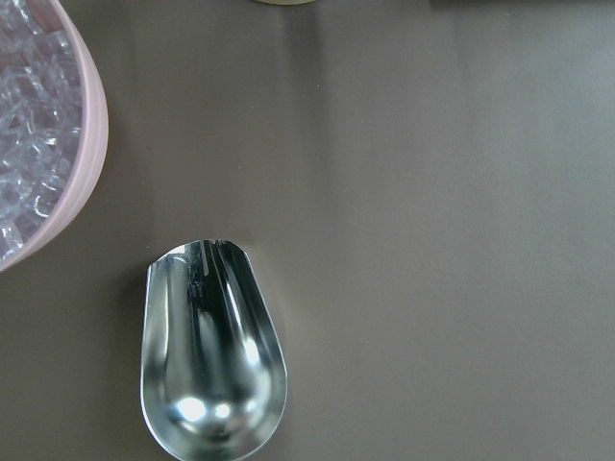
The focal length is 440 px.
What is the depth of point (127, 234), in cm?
32.7
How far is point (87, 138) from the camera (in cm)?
23.6
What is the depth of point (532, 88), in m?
0.325
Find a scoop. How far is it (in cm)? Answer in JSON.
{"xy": [211, 351], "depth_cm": 30.3}
